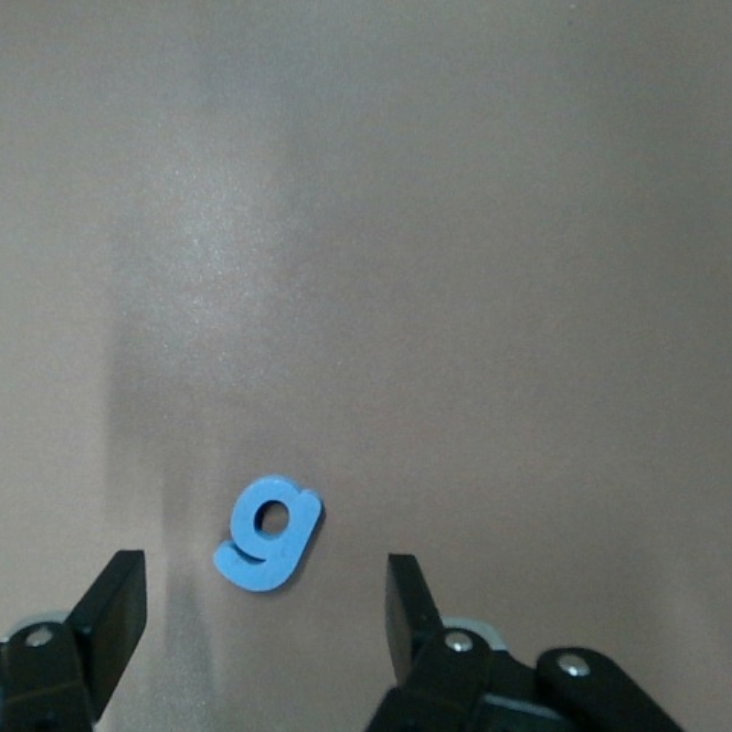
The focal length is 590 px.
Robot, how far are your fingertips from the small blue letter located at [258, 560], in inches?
That's about 0.5in.
